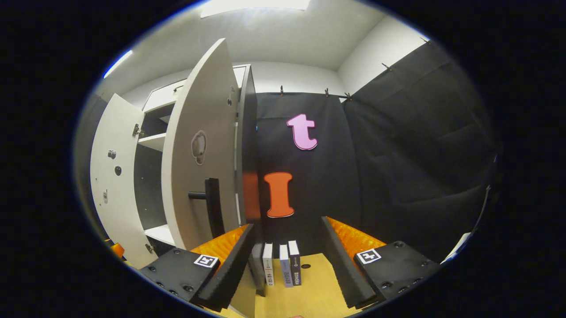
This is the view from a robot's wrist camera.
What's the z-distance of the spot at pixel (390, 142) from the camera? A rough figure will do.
69 centimeters

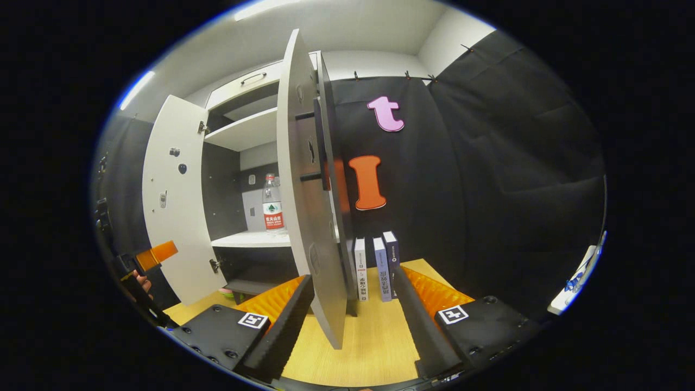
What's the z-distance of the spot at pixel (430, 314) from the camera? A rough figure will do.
7 centimeters

